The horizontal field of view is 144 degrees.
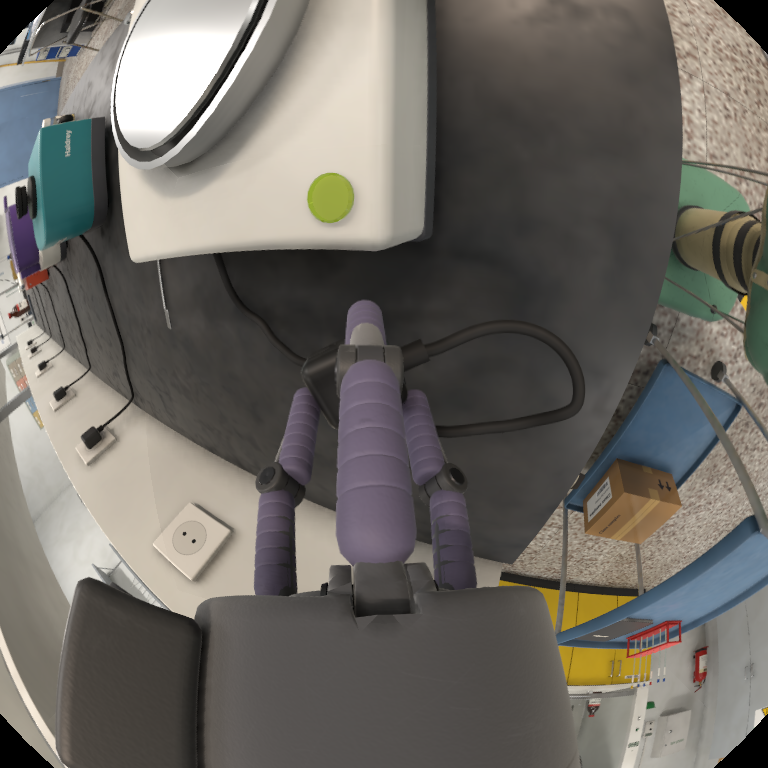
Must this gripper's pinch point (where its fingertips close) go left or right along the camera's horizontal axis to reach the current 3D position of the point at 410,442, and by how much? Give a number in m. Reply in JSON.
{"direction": "right", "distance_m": 0.020}

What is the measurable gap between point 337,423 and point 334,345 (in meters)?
0.035

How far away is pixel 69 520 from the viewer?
7.422 feet

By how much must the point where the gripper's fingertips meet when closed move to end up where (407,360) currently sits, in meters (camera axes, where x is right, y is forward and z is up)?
(0.019, -0.002, 0.012)

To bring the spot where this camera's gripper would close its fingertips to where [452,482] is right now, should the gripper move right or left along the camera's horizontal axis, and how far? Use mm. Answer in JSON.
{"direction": "right", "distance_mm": 35}

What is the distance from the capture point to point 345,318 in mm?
197

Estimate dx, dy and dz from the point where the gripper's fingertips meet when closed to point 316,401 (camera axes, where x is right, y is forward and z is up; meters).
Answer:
(-0.020, 0.001, -0.005)

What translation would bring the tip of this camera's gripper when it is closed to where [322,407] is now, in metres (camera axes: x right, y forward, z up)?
(-0.018, 0.001, -0.008)

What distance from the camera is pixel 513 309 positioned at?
0.153m

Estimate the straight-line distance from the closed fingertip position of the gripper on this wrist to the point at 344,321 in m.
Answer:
0.083

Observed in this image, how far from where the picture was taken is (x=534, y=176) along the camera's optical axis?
111mm

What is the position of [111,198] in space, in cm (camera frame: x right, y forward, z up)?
(-34.5, 22.2, 23.5)

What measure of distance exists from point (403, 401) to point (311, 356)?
0.046m

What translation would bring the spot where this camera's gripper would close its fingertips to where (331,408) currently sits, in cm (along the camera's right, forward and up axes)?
(-1.3, 0.1, -0.8)

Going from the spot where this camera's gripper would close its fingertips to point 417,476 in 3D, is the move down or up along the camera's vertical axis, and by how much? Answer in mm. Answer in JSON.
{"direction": "down", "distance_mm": 33}

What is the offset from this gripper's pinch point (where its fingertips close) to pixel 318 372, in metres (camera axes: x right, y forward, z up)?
(-0.018, -0.006, 0.007)

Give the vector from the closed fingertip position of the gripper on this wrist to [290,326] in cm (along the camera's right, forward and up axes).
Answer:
(-6.1, 8.8, 4.5)

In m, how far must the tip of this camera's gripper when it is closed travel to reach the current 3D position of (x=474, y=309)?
0.080

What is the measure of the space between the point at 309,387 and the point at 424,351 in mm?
51

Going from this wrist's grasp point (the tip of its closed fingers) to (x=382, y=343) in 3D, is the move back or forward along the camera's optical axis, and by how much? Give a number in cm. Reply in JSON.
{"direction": "back", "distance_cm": 4.3}
